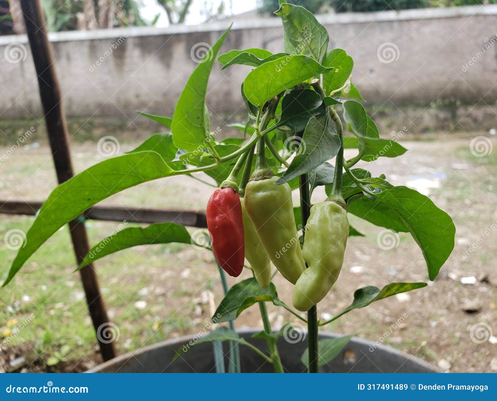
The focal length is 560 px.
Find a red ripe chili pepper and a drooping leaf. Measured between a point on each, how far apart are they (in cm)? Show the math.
Red ripe chili pepper: at (227, 230), depth: about 25.2 cm
Drooping leaf: at (195, 105), depth: about 25.6 cm
Offset in the image plane: about 5.9 cm
Depth offset = 25.6 - 25.2 = 0.4 cm
Straight-line distance = sqrt(offset in the image plane^2 + depth offset^2) = sqrt(5.9^2 + 0.4^2) = 5.9 cm
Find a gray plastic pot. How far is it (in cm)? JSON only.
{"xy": [254, 362], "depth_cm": 42.5}
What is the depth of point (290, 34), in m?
0.273
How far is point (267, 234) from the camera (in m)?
0.254
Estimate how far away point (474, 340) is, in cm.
59.5
